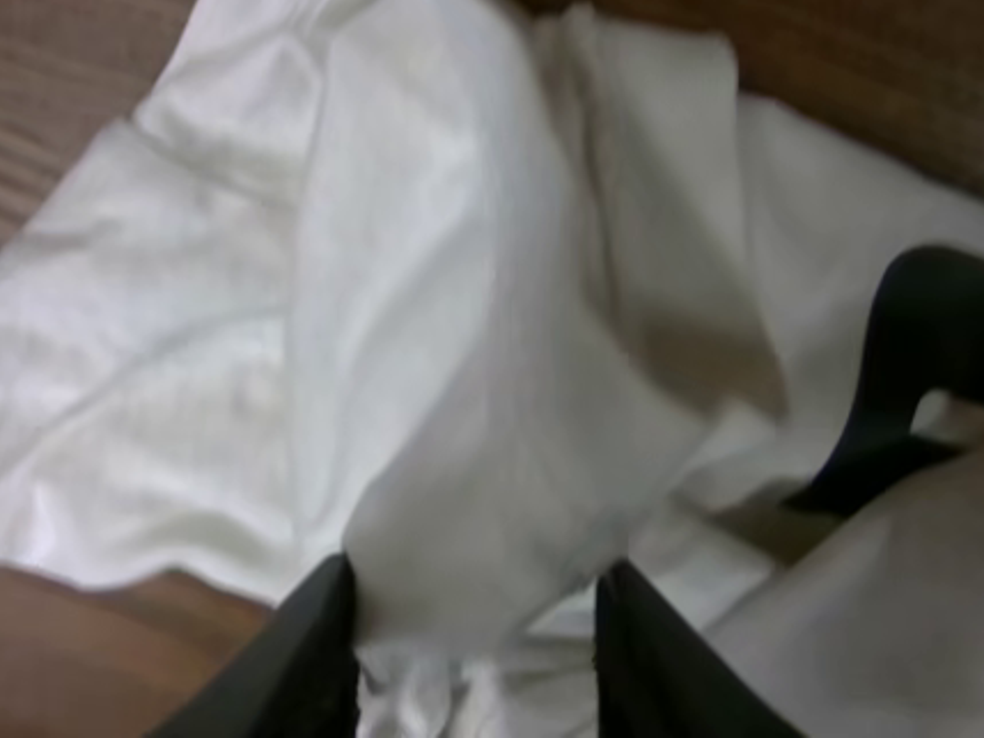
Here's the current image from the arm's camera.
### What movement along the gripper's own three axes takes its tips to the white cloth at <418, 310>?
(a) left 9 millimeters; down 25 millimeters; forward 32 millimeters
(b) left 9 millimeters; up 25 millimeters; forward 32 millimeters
(b) left 9 millimeters; up 25 millimeters; forward 32 millimeters

